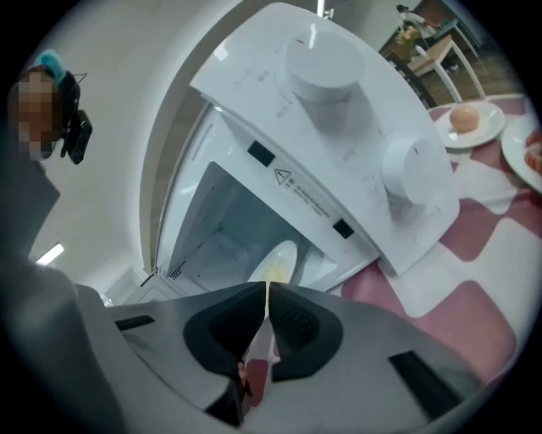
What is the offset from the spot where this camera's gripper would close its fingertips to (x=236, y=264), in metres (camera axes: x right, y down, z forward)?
(-0.102, 0.093, 0.302)

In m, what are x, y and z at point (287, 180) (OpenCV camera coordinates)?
(0.015, -0.034, 0.104)

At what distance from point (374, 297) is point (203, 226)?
369 millimetres

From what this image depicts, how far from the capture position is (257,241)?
0.457m

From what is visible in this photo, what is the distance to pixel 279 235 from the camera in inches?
16.92

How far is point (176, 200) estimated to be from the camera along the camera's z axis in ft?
0.436

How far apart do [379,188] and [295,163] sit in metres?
0.055

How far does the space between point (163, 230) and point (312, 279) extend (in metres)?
0.224

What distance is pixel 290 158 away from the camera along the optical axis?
7.3 cm

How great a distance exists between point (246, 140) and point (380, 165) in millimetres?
98

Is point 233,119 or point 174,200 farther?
point 174,200

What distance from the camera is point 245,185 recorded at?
112 mm

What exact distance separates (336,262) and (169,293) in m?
0.319

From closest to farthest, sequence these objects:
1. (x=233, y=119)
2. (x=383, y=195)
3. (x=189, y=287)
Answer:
(x=383, y=195)
(x=233, y=119)
(x=189, y=287)

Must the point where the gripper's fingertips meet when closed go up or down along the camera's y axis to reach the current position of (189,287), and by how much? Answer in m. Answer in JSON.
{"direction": "down", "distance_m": 0.100}

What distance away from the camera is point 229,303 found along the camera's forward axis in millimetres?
67

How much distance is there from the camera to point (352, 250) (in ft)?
0.399

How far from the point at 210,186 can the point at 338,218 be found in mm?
147

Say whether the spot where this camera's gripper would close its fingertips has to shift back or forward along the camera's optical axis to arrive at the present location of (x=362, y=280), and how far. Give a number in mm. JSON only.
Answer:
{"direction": "forward", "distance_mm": 27}

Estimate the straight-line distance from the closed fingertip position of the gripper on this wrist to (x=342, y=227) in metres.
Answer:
0.090

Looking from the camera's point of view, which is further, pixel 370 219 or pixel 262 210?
pixel 262 210

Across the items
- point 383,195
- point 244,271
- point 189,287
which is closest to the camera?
point 383,195

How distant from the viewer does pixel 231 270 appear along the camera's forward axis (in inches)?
14.91

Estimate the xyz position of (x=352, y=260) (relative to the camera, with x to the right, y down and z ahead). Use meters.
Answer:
(0.094, 0.046, 0.127)

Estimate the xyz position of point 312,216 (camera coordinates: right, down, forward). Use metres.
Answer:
(0.039, -0.003, 0.114)

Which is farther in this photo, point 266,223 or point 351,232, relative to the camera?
point 266,223

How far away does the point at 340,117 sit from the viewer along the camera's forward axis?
52 millimetres
